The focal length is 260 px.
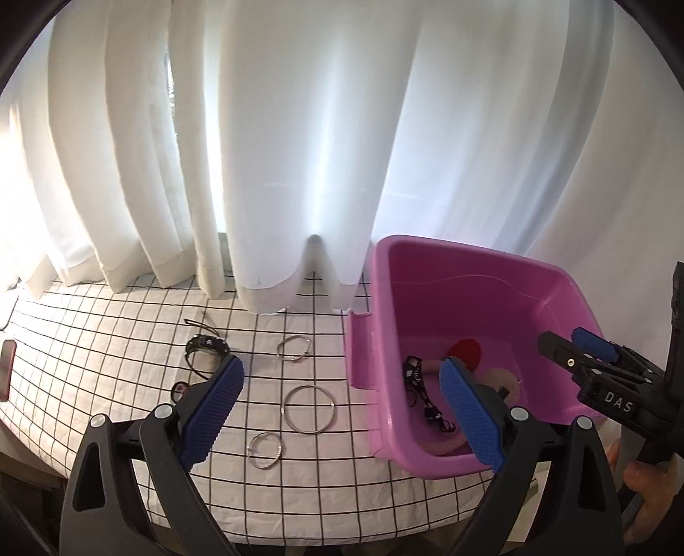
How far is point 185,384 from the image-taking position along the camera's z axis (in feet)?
1.015

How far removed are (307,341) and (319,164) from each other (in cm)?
26.1

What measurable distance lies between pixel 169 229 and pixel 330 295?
0.957ft

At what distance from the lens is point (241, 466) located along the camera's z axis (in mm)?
259

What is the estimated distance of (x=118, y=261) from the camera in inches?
13.85

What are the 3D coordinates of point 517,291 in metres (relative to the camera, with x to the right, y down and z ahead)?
(0.277, 0.007, 0.346)

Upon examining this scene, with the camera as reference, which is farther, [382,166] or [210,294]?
[210,294]

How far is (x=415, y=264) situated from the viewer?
0.311 meters

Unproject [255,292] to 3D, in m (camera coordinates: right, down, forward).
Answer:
(-0.125, 0.008, 0.368)

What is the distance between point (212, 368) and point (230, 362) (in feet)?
0.961

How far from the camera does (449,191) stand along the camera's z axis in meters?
0.321

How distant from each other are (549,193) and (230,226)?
481 mm

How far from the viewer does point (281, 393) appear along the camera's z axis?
1.106 feet

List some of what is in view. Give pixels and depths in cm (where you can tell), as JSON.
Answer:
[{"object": "large ring", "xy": [309, 404]}, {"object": "dark bracelet", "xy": [205, 347]}, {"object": "small ring", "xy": [265, 450]}, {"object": "checked tabletop", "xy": [128, 324], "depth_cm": 35.0}]

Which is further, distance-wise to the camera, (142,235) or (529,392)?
(529,392)

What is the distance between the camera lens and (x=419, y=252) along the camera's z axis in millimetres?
298

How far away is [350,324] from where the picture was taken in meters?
0.255
